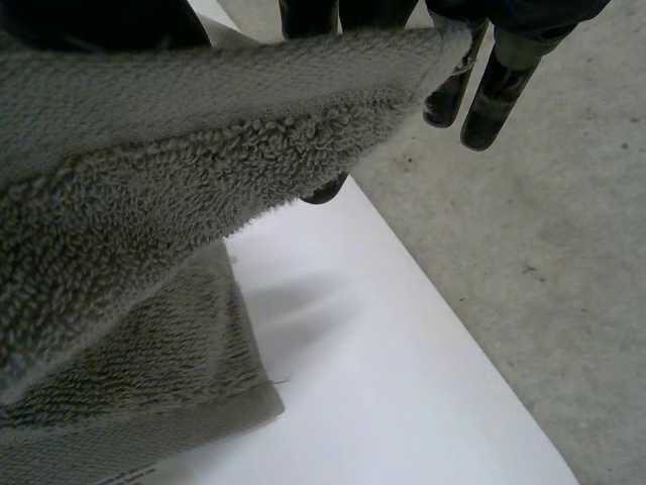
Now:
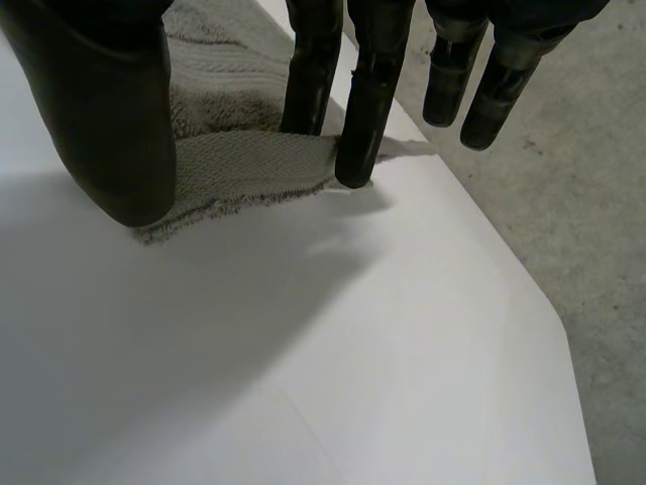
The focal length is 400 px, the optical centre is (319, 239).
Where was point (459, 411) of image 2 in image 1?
out of view
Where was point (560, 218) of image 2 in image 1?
[572, 359]
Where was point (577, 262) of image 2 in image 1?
[597, 414]
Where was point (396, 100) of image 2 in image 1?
[376, 210]
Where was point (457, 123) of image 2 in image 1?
[445, 240]
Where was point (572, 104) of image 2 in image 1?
[577, 227]
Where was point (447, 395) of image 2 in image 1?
out of view
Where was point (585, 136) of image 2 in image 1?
[595, 265]
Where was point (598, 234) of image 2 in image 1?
[620, 383]
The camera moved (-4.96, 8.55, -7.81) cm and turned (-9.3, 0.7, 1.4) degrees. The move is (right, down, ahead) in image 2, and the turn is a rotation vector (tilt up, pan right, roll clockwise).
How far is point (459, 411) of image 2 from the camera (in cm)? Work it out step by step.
Match in image 1: out of view, so can't triangulate
Estimated depth ≈ 22.2 cm
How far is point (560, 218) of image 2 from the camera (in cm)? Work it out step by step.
Match in image 1: (572, 359)
Lens distortion: small
With the camera's turn undone = (572, 359) rotated by (9.3, -0.7, -1.4) degrees = (559, 285)
Parallax in y = 285 − 218 = 67 px
Pixels from centre = 285 − 239 = 46 px
Depth = (focal length × move down − pixels from centre × move ahead) ÷ parallax = (400 × 8.55 − 46 × (-7.81)) ÷ 67 = (3420 − (-359.26)) ÷ 67 = 3779.26 ÷ 67 = 56.4 cm
